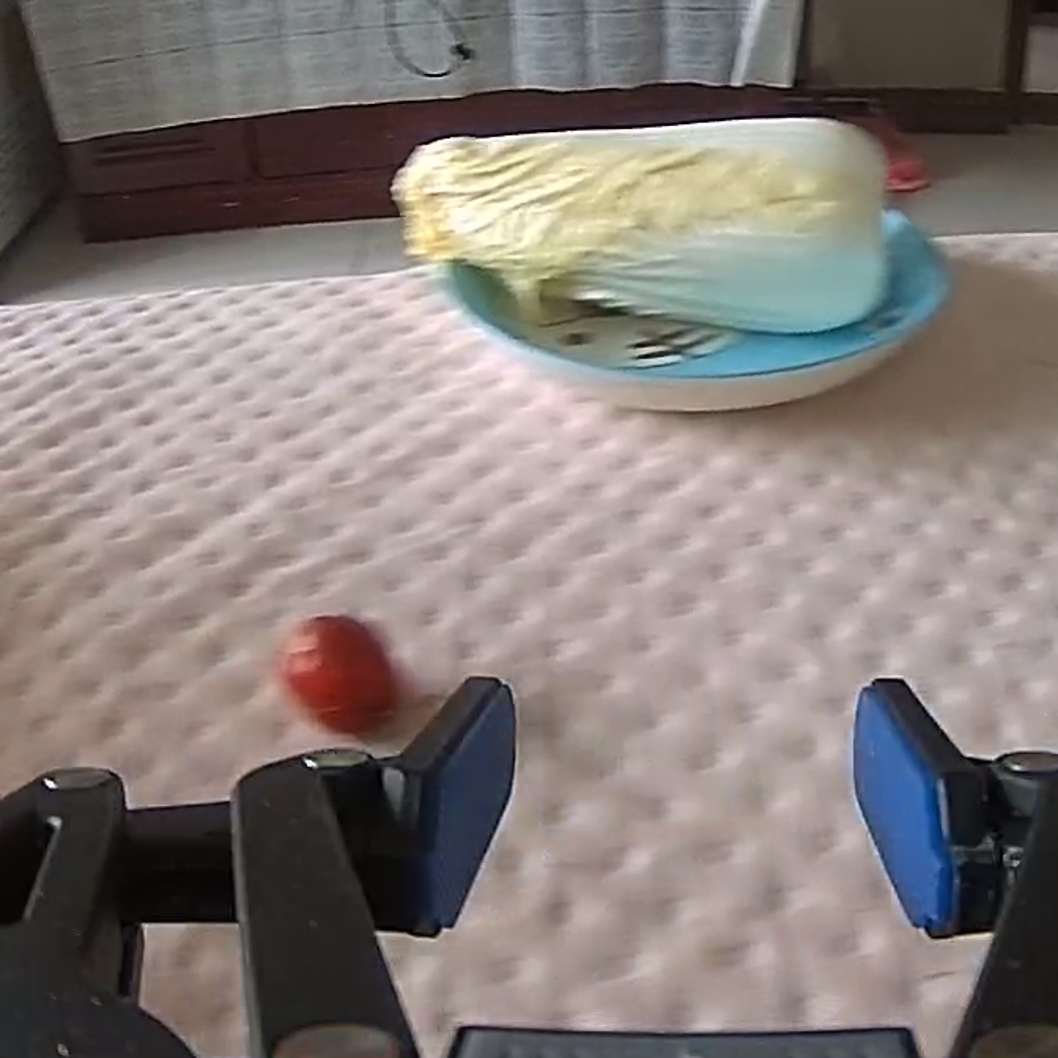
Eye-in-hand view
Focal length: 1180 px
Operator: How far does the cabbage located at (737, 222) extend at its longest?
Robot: 0.192 m
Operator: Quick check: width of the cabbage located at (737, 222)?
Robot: 0.071 m
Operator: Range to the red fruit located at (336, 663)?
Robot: 0.286 m
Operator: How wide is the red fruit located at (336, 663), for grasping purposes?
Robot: 0.033 m
